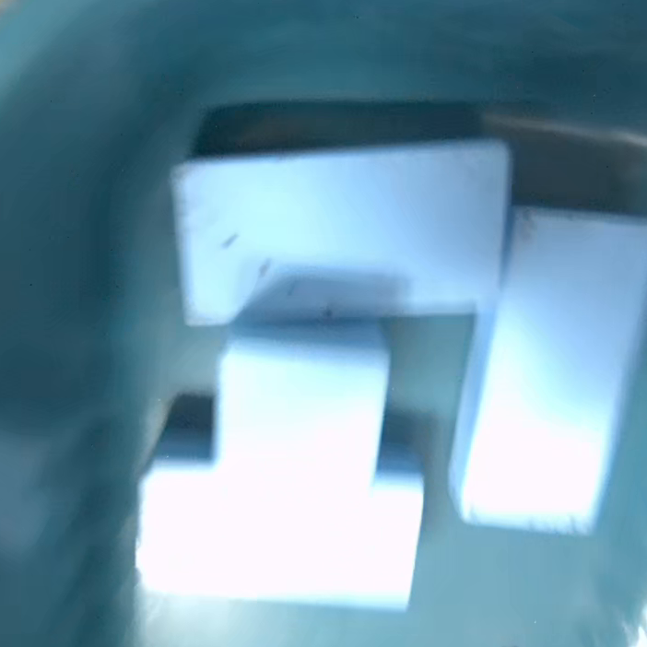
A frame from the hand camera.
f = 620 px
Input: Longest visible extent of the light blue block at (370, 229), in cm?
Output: 6.1 cm, roughly.
